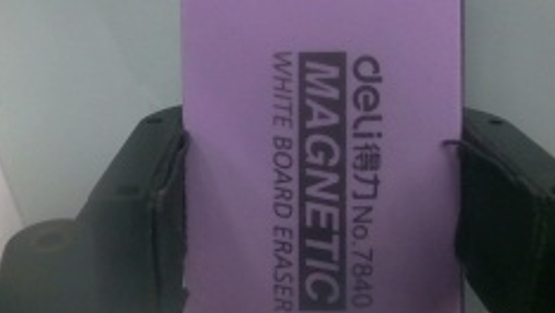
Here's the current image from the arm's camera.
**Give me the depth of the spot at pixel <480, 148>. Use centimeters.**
8.1cm

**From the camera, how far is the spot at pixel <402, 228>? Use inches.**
3.3in

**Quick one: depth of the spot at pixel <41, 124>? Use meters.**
0.212m

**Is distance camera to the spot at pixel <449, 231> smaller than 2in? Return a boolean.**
false

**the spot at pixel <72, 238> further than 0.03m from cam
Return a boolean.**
true

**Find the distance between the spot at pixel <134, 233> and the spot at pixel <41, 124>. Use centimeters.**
16.4cm

